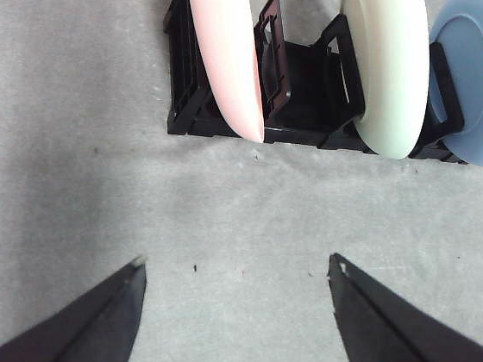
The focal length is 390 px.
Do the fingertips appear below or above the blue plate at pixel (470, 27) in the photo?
The fingertips appear below the blue plate at pixel (470, 27) in the photo.
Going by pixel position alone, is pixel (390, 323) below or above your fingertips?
In the image, pixel (390, 323) is below the fingertips.
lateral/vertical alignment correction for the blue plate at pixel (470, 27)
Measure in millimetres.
Just 224 mm right and 71 mm up.
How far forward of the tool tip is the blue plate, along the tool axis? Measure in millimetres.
About 302 mm, forward only.
